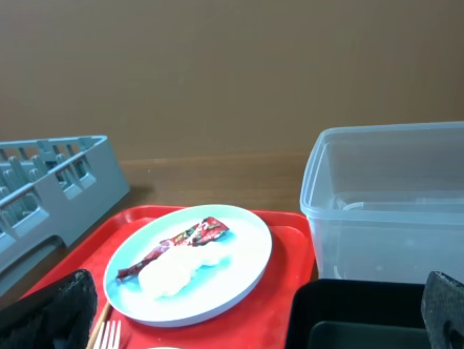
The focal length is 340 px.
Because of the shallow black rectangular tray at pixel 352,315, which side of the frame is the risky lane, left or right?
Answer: Right
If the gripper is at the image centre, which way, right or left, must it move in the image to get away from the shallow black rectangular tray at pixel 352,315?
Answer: Left
